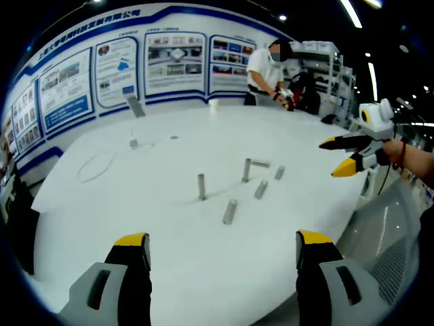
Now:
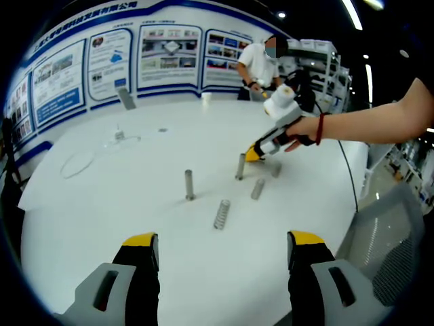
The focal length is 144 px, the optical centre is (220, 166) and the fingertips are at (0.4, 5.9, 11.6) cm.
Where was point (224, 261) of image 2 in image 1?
[233, 252]
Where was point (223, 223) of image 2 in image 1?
[232, 220]
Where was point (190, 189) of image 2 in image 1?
[202, 191]
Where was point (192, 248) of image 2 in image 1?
[205, 241]
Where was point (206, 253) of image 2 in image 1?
[217, 245]
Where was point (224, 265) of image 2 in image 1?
[232, 256]
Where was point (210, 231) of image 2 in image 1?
[220, 227]
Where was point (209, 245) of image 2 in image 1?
[219, 238]
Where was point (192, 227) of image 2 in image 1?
[205, 224]
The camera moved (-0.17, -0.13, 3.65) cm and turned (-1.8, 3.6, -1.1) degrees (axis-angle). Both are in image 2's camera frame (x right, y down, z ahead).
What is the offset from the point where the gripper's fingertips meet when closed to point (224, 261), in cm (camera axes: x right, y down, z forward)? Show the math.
Same point in image 1: (233, 252)
Lens distortion: too large to triangulate
Depth by eye ≈ 15.8 cm
Right of the camera ≈ 0.6 cm
Down from the camera ≈ 12.4 cm
Offset = (right, down, depth) - fingertips = (0.6, 12.4, 15.8) - (0.4, 5.9, 11.6) = (0.2, 6.5, 4.2) cm
Would the fingertips close on that exact spot? no
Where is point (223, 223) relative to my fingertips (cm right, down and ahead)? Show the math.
Same point in image 1: (232, 220)
Lens distortion: small
Corrected for the turn = (232, 220) rotated by (1.8, -3.6, 1.1) degrees = (222, 215)
Disparity in y = 215 - 223 = -8 px, too small to triangulate
Depth by eye ≈ 20.7 cm
Right of the camera ≈ 0.5 cm
Down from the camera ≈ 8.6 cm
Offset = (right, down, depth) - fingertips = (0.5, 8.6, 20.7) - (0.4, 5.9, 11.6) = (0.1, 2.7, 9.1) cm
Would the fingertips close on that exact spot? no
